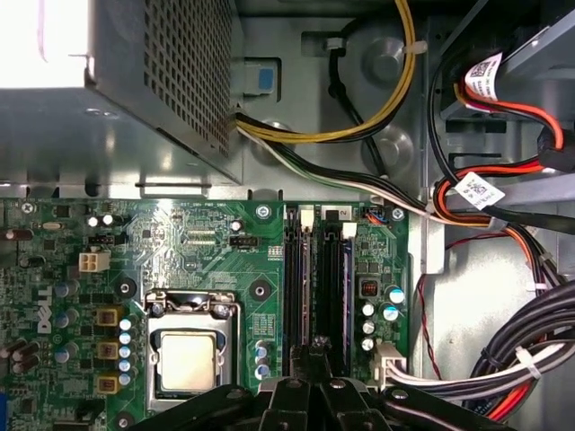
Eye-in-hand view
Q: Say the depth of the spot at (508, 255).
A: 0.205 meters.
Q: how about the green motherboard seen at (188, 242), is it farther than 0.08 meters from the camera
Reply YES or NO. Write "NOT_FOUND" for anything that's not in the picture.
A: YES.
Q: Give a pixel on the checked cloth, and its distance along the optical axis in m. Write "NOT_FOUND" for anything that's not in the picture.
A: NOT_FOUND
